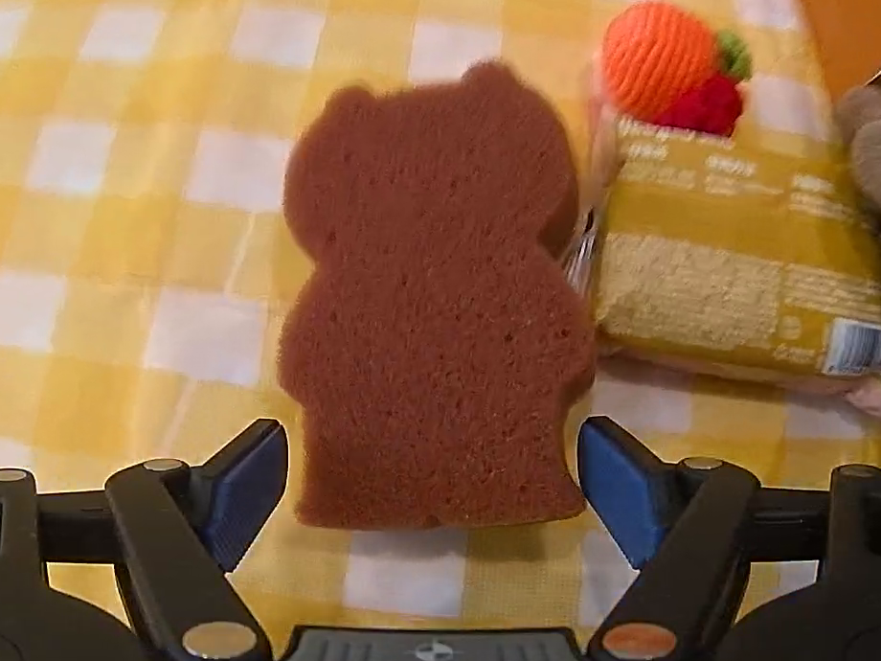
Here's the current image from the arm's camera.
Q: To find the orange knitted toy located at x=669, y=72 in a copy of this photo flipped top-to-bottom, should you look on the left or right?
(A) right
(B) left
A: A
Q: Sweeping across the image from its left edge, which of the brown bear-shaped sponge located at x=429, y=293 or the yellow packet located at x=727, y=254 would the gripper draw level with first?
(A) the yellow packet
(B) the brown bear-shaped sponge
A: B
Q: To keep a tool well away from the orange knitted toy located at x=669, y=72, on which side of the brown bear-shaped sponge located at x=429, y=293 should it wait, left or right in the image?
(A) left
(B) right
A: A
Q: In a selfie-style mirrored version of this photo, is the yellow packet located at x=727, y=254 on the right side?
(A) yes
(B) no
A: B
